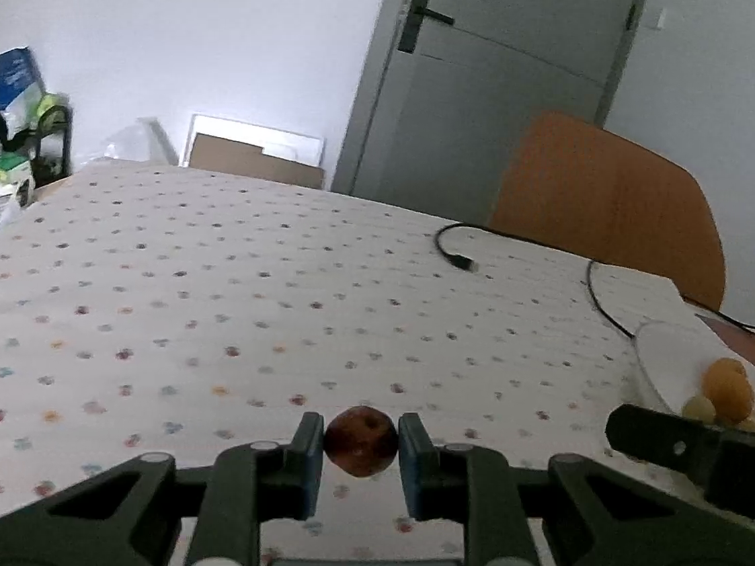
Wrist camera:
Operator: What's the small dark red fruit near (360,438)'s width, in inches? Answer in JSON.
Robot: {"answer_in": 0.8}
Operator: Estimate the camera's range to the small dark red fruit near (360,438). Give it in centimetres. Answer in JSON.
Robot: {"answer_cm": 14.1}
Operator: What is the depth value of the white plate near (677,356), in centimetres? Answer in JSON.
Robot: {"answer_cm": 34.0}
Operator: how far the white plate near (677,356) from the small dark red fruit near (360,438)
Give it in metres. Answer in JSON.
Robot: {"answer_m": 0.317}
